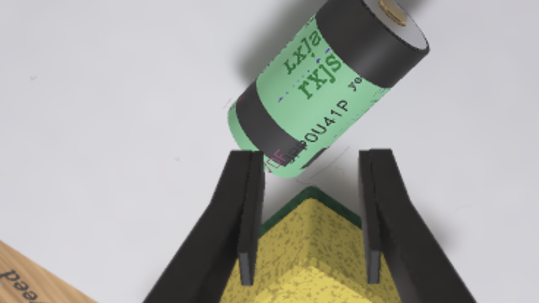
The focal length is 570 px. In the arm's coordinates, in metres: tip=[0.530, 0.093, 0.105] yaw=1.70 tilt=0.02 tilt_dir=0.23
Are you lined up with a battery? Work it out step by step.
Battery: pixel (327, 76)
Where the gripper would land: (312, 83)
Error right in the image ≈ 0.004 m
Error up in the image ≈ 0.002 m
Image right, in the arm's axes = (cos(yaw), sin(yaw)) = (cos(1.70), sin(1.70)) = (-0.129, 0.992)
Image up, in the arm's axes = (-sin(yaw), cos(yaw)) = (-0.992, -0.129)
Move = error right × image right + error up × image up = 0.004 × (-0.129, 0.992) + 0.002 × (-0.992, -0.129) = (-0.003, 0.004) m
Target = tip + move = (0.530, 0.093) + (-0.003, 0.004) = (0.527, 0.097) m
Distance to move = √((-0.003)² + 0.004²) = 0.005 m
Lined up (within 0.02 m)? 0.005 < 0.02, so yes
